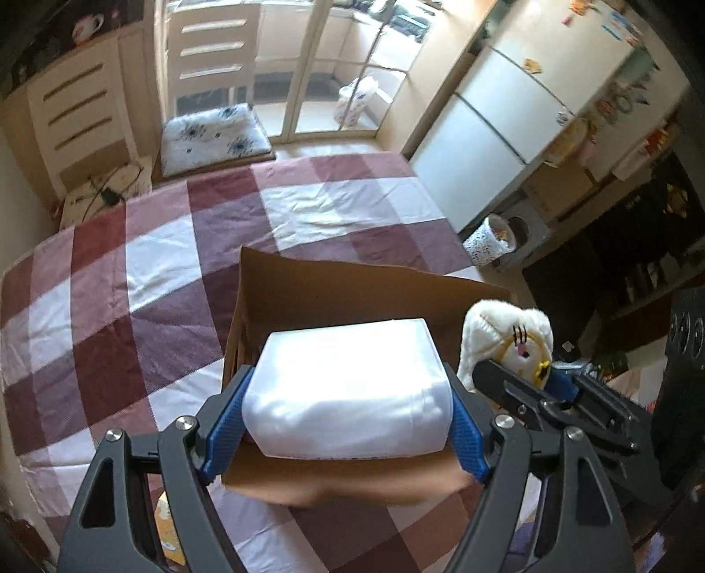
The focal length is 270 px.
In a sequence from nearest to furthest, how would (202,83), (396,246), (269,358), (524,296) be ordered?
(269,358), (396,246), (202,83), (524,296)

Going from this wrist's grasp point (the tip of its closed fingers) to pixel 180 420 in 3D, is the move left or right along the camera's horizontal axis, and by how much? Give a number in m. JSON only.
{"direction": "left", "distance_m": 0.053}

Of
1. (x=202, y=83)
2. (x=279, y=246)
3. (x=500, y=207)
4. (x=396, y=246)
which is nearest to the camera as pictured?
(x=279, y=246)

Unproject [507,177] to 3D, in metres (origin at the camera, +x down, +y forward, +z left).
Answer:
(-0.581, 1.087, -0.805)

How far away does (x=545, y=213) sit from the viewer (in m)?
1.147

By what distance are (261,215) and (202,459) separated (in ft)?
1.124

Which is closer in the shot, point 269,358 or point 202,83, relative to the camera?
point 269,358

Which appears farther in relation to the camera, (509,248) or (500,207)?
(500,207)

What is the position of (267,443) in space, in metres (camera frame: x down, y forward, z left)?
(0.055, 0.087, 0.029)

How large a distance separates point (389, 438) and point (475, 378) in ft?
0.223

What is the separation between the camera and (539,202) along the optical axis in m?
1.163

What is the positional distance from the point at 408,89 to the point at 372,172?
54.65 inches

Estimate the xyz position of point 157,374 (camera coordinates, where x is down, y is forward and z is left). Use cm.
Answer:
(9.0, 24.2, 21.1)

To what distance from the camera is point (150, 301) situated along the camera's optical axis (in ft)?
0.877

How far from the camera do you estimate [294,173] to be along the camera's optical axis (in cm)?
40.1

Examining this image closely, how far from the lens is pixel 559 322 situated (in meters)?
1.637

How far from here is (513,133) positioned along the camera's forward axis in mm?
934

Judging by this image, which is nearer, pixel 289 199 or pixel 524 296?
pixel 289 199

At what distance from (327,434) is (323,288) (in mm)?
117

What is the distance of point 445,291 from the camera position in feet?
0.673

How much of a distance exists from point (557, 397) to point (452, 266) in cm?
32.1

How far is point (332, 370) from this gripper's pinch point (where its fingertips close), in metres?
0.032

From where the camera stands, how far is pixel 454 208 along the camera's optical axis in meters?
1.480

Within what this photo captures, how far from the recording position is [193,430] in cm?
6.7

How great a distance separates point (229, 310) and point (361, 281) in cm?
18.6

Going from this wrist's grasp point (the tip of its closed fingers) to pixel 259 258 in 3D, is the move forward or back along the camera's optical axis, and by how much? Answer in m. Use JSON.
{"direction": "forward", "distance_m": 0.027}

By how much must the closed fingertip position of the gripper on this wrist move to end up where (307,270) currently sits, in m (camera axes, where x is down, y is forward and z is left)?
(-0.050, 0.041, 0.024)
